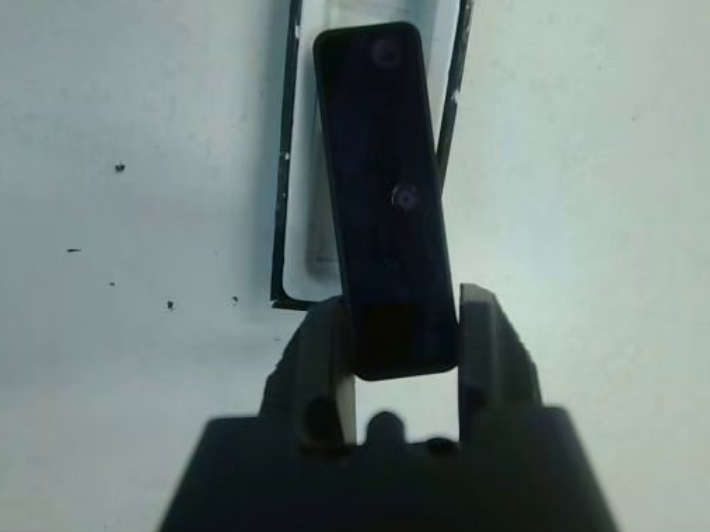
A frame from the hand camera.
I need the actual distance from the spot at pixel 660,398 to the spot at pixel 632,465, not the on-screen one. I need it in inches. 1.6 in
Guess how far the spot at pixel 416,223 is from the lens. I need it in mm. 109 mm
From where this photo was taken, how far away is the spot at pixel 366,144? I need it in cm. 11.2 cm
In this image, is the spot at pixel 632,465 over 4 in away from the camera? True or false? True
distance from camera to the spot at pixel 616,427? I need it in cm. 19.2 cm
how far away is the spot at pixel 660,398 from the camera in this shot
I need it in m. 0.195 m
